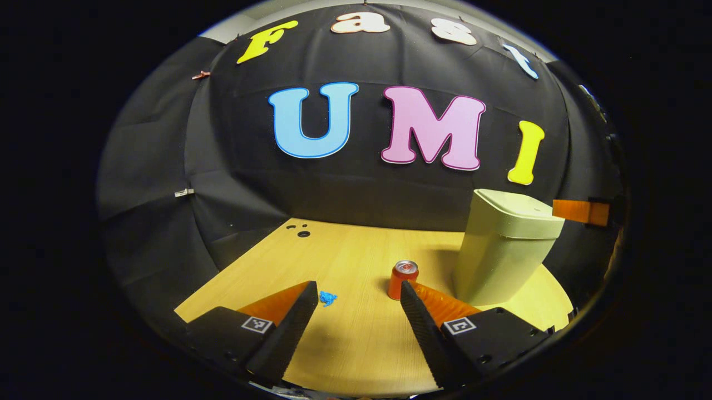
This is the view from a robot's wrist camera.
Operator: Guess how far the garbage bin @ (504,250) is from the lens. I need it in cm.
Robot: 24.1 cm
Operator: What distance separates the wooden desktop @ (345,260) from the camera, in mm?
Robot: 551 mm
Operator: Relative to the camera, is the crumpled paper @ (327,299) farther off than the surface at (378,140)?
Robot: no
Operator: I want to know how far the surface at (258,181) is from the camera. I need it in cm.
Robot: 69.6 cm
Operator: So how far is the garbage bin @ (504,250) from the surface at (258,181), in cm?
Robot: 87.7 cm
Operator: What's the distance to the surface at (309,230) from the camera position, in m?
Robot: 0.737 m
